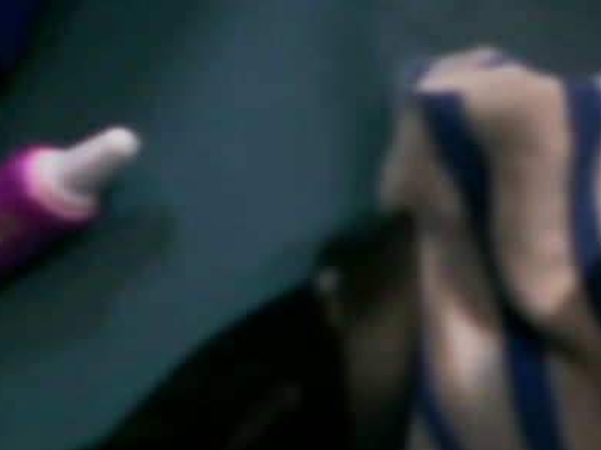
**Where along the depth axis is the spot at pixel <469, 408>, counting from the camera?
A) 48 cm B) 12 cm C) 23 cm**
B

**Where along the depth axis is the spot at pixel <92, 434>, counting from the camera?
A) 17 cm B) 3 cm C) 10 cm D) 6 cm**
A

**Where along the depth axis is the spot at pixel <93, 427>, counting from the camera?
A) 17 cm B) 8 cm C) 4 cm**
A

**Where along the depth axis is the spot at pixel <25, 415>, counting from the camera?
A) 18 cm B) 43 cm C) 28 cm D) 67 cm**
A

